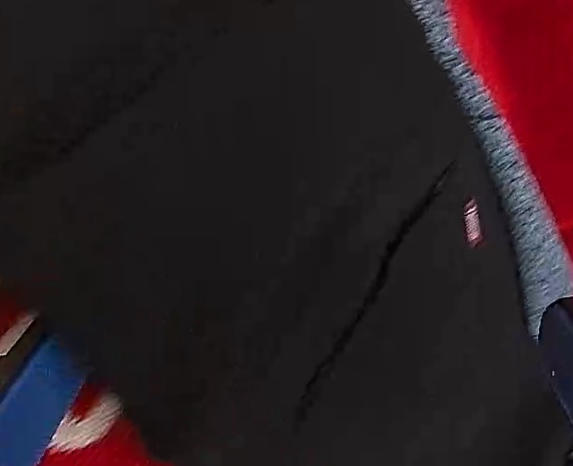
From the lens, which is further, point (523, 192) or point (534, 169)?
point (534, 169)

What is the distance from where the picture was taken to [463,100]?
0.20 m

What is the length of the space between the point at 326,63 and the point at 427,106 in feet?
0.16

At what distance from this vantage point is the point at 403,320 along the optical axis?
0.591ft

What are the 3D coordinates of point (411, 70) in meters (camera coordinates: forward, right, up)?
(0.182, 0.043, 0.055)

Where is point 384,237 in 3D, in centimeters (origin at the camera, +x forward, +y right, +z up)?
(17.2, 3.1, -0.2)

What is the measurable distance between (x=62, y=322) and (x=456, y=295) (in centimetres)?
14.5

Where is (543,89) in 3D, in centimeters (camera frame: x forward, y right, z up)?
(28.3, 14.7, 7.8)

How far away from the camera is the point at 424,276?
186 mm

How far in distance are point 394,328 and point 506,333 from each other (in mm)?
81

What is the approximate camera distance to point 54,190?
0.352ft

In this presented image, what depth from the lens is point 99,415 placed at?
125 mm

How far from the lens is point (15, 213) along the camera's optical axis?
10.2 centimetres

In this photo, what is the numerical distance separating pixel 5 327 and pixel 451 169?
156 mm

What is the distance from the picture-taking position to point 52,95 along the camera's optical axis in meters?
0.11

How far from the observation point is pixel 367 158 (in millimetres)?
168

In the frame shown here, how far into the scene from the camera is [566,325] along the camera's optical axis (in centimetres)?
9.8

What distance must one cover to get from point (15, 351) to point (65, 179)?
37 millimetres

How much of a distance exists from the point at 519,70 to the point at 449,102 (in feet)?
0.39
